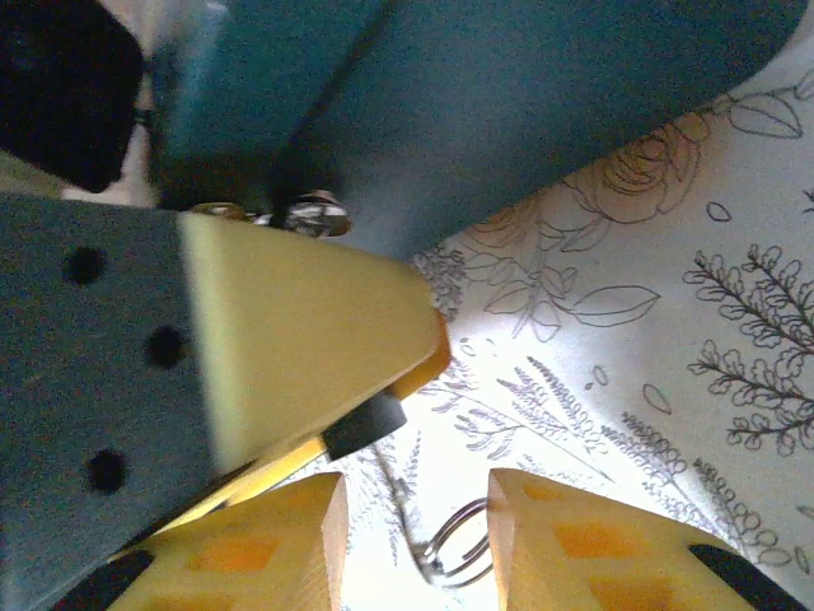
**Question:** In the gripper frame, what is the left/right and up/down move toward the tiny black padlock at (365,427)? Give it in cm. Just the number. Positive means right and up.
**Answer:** (-0.9, +1.5)

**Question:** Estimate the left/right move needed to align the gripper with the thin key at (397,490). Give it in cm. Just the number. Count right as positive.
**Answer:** -0.6

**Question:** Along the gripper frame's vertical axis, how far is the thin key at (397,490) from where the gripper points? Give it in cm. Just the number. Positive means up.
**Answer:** -6.8

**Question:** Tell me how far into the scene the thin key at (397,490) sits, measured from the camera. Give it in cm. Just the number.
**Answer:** 18.4

